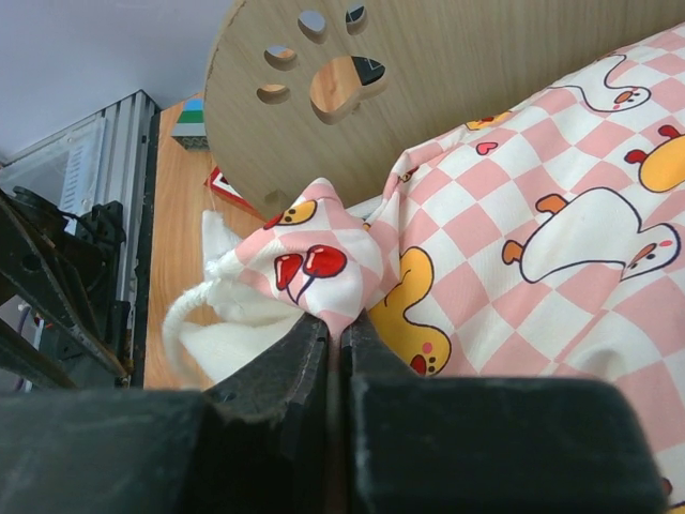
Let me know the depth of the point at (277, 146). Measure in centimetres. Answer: 30.0 cm.
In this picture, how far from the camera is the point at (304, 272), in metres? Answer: 0.126 m.
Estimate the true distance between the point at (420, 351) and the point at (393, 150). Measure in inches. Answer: 8.3 in.
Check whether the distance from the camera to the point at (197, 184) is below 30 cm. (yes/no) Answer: No.
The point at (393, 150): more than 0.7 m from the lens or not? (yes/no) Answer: No.
